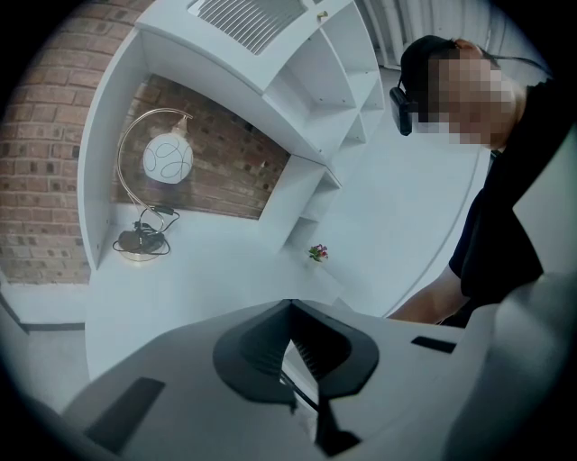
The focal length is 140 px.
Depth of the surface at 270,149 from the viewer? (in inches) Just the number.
26.8

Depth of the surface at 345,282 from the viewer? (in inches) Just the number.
36.5

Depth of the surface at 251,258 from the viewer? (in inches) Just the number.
23.0

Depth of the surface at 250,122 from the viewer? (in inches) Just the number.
17.5

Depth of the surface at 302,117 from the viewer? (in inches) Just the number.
23.1

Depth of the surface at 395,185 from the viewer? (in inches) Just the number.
29.9

